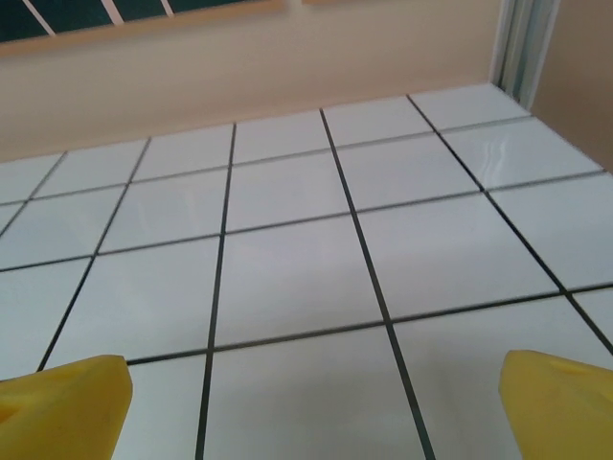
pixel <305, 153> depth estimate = 14 inches
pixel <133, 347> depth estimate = 9 inches
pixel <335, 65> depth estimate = 17 inches
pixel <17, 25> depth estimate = 15 inches
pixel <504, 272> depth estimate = 9 inches
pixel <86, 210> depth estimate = 13 inches
